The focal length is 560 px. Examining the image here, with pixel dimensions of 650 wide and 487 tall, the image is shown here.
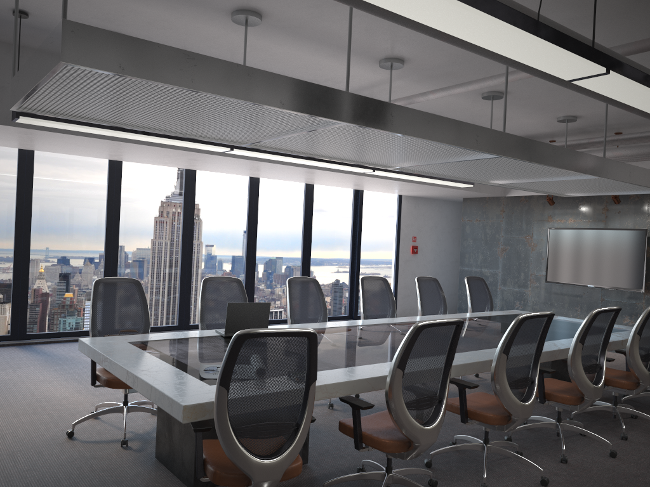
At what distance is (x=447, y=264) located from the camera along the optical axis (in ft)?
40.8

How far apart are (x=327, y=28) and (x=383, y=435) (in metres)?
3.31

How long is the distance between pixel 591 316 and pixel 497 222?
670 centimetres

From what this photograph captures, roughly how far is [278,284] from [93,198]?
11.2 ft

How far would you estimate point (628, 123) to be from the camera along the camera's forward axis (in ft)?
25.2

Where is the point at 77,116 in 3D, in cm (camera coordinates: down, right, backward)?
(-85, -167, -380)

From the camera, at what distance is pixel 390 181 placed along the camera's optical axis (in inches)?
349

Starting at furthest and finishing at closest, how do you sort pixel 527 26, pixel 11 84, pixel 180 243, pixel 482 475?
pixel 180 243 > pixel 482 475 > pixel 11 84 > pixel 527 26

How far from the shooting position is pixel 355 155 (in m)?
4.93

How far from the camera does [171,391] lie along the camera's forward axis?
2.88 metres

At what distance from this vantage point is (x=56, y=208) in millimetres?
7647

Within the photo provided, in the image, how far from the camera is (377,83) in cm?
632

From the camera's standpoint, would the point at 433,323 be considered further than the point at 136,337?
No

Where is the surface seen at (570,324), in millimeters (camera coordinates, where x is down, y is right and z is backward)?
(906, 2734, -6256)

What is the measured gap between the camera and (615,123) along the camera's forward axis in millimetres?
7722

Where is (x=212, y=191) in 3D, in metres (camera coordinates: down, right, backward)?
(-0.84, -1.80, -9.04)

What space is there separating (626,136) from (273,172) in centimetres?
494

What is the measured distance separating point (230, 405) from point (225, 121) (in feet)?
6.32

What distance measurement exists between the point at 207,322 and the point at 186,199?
157 inches

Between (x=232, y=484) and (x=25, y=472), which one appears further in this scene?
(x=25, y=472)

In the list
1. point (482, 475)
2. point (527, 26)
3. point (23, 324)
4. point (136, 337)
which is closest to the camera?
point (527, 26)

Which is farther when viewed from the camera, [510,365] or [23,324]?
[23,324]

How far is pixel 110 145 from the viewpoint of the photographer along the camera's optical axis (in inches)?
257
